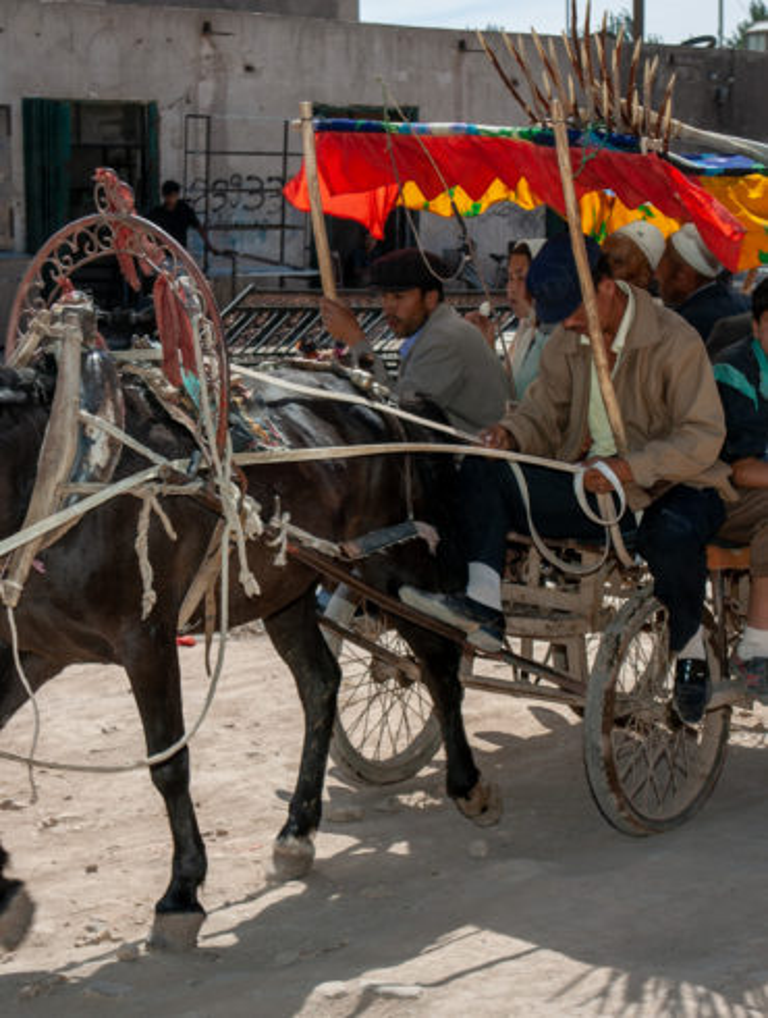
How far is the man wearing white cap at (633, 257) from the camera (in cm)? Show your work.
Edge pixels: (645, 220), (646, 291)
Real size ≈ 31.0 cm
Size in pixels = √((646 - 645)² + (291 - 220)²) = 71 px
Focal length ≈ 1570 px
Distance from the camera = focal length · real size / size in pixels = 1570 · 31.0 / 71 = 685.5 cm
